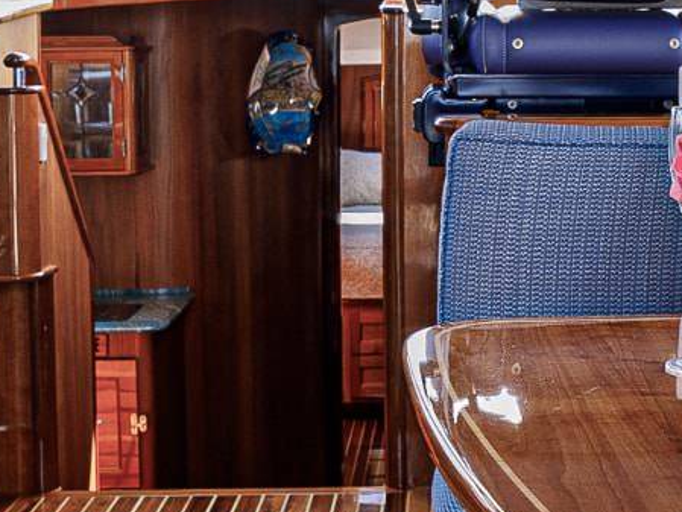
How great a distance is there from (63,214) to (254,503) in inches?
36.2

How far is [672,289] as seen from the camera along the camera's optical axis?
1.72m

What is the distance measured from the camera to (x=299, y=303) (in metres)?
5.18

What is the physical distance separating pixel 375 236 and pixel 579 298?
352cm

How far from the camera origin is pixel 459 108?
2.42 meters

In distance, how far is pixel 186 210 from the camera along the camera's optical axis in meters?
4.97

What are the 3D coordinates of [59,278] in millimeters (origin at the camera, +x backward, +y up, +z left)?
(-3340, -43, 594)

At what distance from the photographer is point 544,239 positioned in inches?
67.9

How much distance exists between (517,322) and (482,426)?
1.24 feet

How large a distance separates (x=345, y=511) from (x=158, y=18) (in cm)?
252

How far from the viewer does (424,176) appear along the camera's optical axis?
107 inches

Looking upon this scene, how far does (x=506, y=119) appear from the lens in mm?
2041

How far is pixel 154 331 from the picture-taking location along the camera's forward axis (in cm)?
474

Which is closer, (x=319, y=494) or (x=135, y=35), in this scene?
(x=319, y=494)

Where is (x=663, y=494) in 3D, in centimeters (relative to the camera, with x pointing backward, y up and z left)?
(-87, -15, -20)

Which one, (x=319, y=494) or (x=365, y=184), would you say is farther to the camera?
(x=365, y=184)

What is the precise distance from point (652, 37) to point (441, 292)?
69 cm

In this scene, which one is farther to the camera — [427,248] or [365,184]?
[365,184]

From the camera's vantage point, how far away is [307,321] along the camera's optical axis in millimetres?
5229

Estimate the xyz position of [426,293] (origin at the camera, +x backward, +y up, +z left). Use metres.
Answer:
(-2.77, -0.07, -0.16)

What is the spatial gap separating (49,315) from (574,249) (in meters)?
1.76
